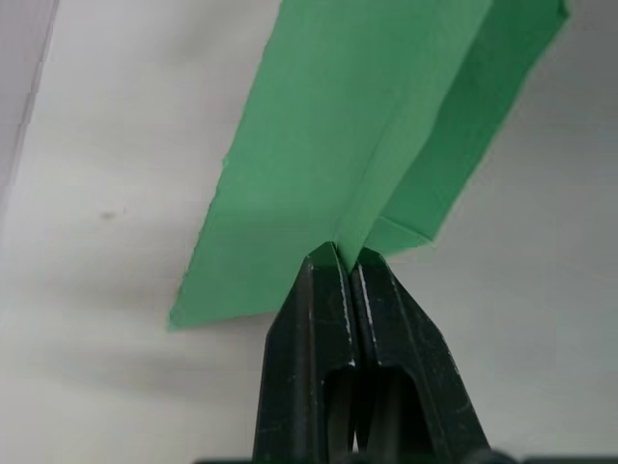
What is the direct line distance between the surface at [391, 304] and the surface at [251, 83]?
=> 125 mm.
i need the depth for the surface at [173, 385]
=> 135 mm.
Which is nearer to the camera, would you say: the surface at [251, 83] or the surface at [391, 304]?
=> The surface at [391, 304].
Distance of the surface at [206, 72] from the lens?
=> 170 mm.
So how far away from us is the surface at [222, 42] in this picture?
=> 171 mm.
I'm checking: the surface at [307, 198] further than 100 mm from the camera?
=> Yes.
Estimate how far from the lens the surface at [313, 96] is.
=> 135 mm.
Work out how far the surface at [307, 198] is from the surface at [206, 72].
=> 88 mm.
